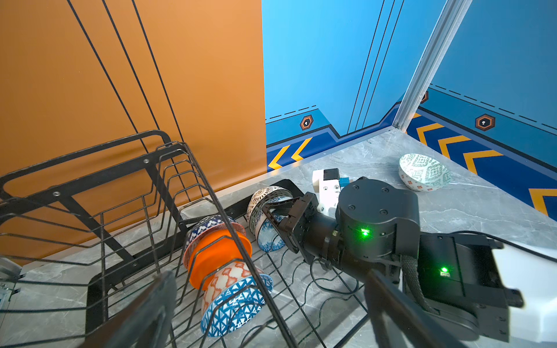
[INFO] lateral gap from the fingertips to the glossy orange bowl at (x=221, y=251): left: 7.9 cm
[INFO] the orange-and-white diamond bowl at (x=229, y=279) lateral offset from jaws: left: 5.6 cm
[INFO] forward fingertip travel left to the glossy orange bowl at (x=221, y=251): 16.9 cm
[INFO] fingertips to the orange-and-white diamond bowl at (x=229, y=279) along approach axis: 11.9 cm
